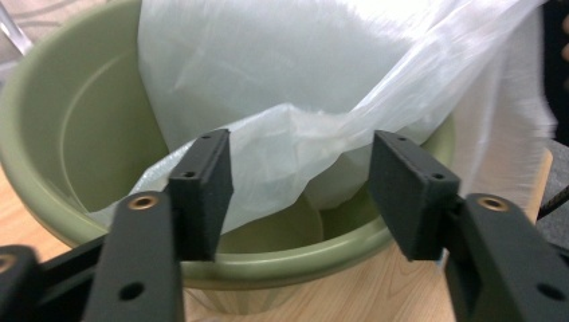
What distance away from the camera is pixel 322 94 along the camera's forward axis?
16.3 centimetres

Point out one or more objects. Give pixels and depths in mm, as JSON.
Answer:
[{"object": "bucket", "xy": [74, 134], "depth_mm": 161}]

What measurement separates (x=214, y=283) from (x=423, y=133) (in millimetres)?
121

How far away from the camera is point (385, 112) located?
0.139m

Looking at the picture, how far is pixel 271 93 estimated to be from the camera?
0.561 ft

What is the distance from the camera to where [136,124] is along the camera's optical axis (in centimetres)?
21.6

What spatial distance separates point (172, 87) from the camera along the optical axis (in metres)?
0.196

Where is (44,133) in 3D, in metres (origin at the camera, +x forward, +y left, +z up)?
(0.134, 0.111, 0.013)

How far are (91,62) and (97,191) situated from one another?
0.257 ft

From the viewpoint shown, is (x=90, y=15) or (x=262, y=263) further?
(x=90, y=15)

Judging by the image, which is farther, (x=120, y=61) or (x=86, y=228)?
(x=120, y=61)

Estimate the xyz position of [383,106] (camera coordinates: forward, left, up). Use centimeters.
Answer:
(13.8, -4.8, 2.6)

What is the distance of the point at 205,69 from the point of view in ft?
0.590

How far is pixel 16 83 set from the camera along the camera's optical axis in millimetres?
129

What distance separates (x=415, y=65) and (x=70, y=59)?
0.602 ft

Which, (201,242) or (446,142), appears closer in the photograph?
(201,242)

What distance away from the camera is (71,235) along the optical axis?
0.310 feet

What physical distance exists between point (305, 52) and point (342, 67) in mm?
22
